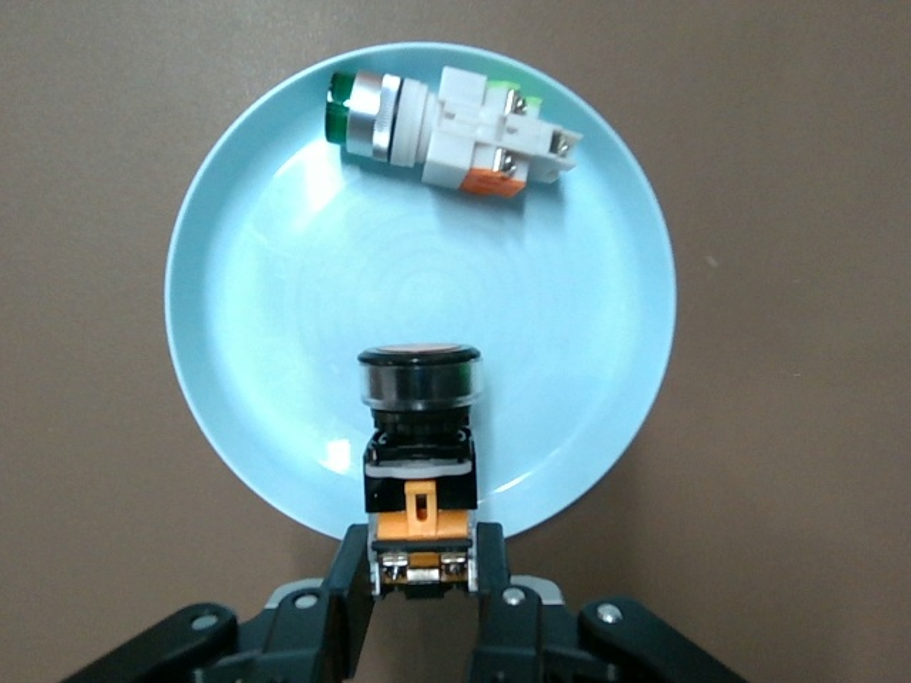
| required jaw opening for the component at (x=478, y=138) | 3.7 cm. |
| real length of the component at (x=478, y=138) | 8.0 cm. |
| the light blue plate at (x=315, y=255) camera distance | 20.5 cm. |
